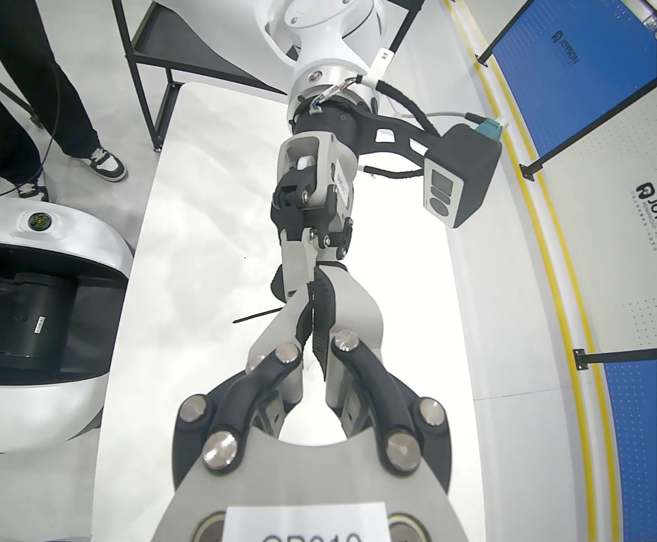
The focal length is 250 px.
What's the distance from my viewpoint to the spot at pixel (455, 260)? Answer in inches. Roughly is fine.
52 in
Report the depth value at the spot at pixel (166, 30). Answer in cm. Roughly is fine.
71 cm
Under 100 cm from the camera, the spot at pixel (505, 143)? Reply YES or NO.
NO
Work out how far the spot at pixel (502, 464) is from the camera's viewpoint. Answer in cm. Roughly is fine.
110 cm
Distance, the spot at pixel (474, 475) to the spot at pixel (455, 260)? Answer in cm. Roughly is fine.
112 cm
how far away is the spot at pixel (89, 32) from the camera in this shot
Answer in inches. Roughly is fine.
42 in
